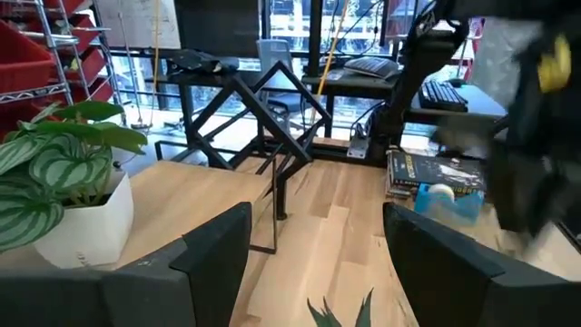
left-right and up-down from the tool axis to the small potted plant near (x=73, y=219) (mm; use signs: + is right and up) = -225, -89
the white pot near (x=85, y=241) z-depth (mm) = 293
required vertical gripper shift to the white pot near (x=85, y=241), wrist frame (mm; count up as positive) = -114
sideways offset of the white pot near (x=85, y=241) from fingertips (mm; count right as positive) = -219
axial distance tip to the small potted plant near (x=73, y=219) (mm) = 153
